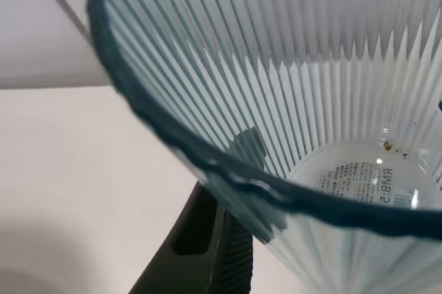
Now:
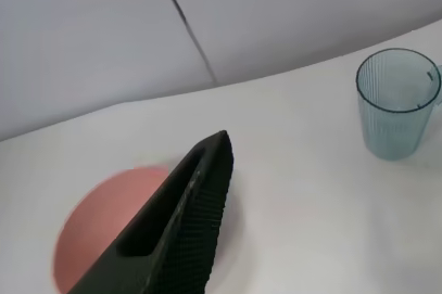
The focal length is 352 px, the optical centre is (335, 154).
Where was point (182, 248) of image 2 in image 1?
on the gripper
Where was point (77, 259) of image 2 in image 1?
out of view
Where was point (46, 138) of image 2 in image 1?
out of view
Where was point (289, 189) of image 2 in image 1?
out of view
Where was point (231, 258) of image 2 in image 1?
out of view
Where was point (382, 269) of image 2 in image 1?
out of view
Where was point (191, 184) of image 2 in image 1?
on the gripper
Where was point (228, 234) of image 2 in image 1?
out of view
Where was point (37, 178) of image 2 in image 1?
out of view
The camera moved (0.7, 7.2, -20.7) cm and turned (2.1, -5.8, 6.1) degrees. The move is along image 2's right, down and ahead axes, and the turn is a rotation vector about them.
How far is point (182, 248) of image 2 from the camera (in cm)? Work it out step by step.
In image 1: it moves with the camera, so can't triangulate
Estimated depth ≈ 8.1 cm
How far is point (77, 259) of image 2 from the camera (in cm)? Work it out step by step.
In image 1: out of view, so can't triangulate
Estimated depth ≈ 34.0 cm
